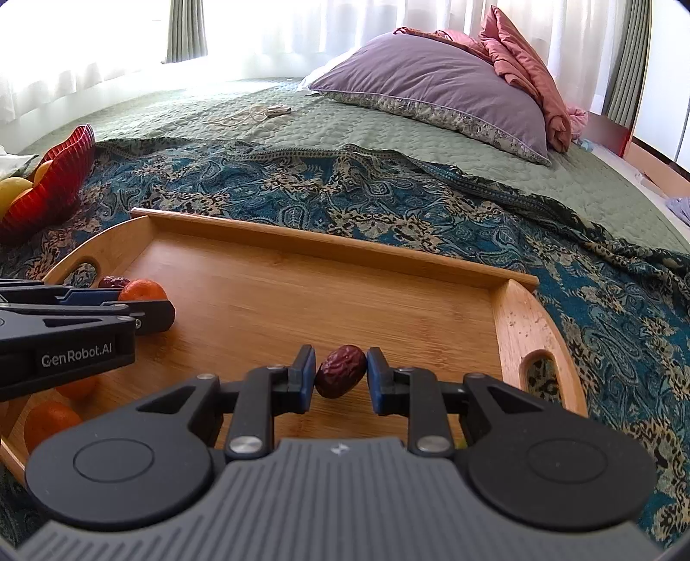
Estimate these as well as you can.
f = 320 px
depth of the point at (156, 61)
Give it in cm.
113.4cm.

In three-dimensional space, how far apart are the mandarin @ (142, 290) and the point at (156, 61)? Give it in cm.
Looks like 163.0cm.

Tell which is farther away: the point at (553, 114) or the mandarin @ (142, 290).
The point at (553, 114) is the farther one.

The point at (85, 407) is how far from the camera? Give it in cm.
About 13.6cm.

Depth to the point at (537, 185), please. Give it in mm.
Roughly 486mm.

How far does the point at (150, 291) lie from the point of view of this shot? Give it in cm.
Estimated at 18.0cm.

